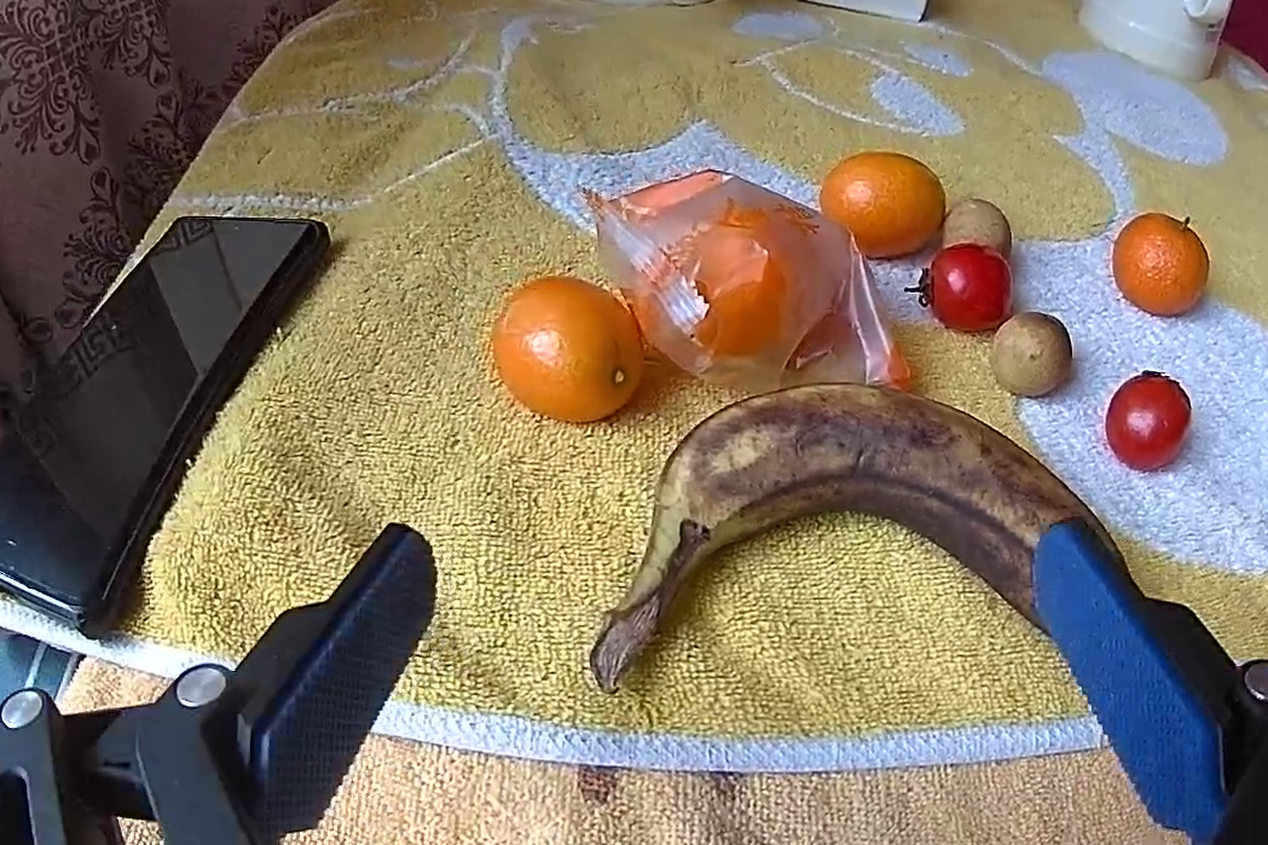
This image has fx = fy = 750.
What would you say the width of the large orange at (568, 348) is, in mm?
40 mm
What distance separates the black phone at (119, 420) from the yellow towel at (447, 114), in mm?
204 mm
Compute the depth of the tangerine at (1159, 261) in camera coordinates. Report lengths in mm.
241 mm
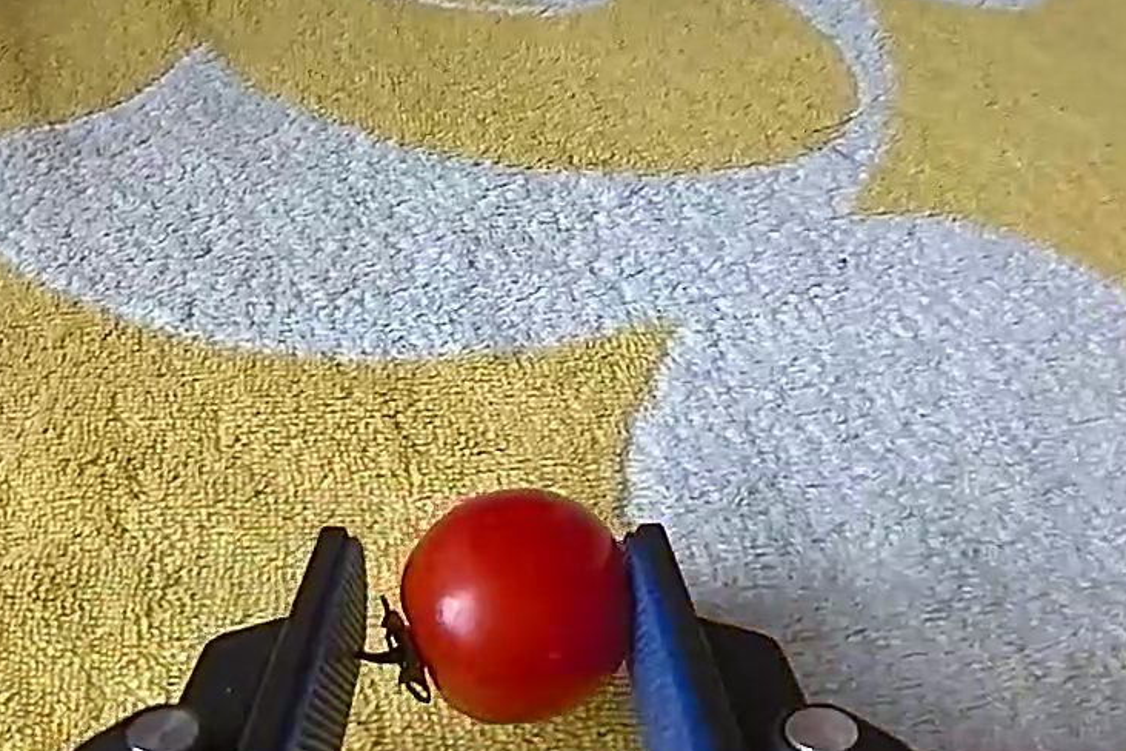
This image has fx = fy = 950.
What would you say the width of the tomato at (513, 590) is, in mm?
26 mm
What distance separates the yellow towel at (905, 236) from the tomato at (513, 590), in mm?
156 mm
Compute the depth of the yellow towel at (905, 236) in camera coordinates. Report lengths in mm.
215 mm
